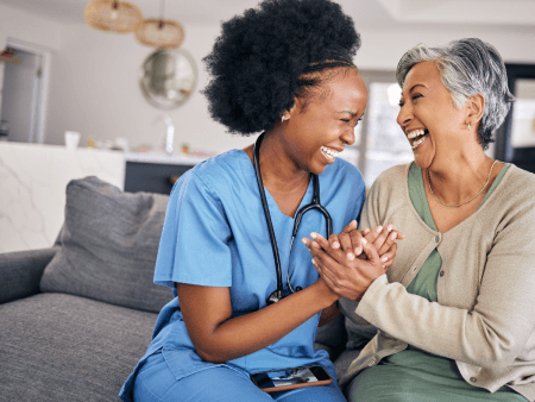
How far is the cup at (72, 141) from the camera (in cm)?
455.1
